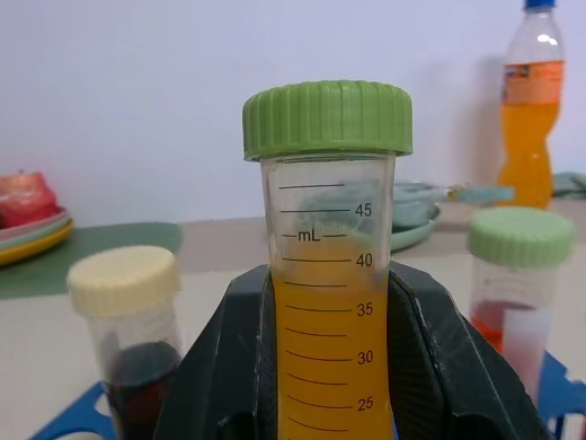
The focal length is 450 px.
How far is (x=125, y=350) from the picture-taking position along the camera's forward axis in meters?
0.144

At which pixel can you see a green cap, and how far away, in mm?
[328,121], 77 mm

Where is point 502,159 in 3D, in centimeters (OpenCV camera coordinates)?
(28.1, -8.1, 60.6)

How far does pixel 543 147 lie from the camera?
52.3 cm

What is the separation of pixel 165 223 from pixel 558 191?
0.528 m

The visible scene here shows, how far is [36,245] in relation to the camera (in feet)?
1.592

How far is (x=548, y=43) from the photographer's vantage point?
49.6 centimetres

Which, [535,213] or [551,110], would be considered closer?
[535,213]

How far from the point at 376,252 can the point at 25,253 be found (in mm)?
499

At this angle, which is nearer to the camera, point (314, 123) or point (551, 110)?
point (314, 123)

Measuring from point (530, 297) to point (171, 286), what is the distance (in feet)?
0.408

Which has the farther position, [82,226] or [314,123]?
[82,226]

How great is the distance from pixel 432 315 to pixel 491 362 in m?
0.012

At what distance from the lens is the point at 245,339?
6.9 centimetres

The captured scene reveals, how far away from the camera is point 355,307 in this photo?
85 millimetres

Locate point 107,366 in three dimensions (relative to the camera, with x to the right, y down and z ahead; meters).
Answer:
(-0.062, 0.049, 0.146)

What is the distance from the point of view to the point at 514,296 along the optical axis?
0.516 ft

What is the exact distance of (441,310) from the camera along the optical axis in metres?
0.074
